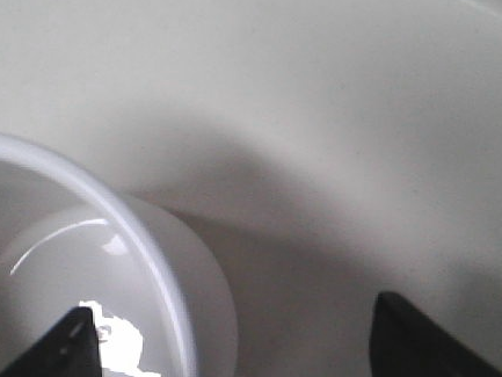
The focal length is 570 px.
Distance from the fingertips to the plate located at column 326, row 63: 101 millimeters.
To face the mug located at column 142, row 236 head-on, the arm should shift in its camera frame up.
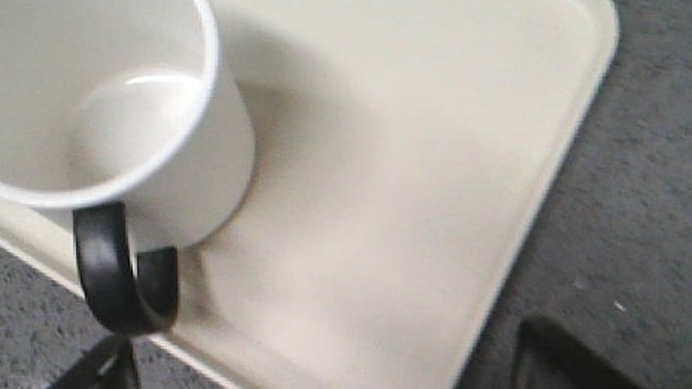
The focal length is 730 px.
Distance from the fingertips to the empty mug located at column 93, row 87: 242 millimeters.
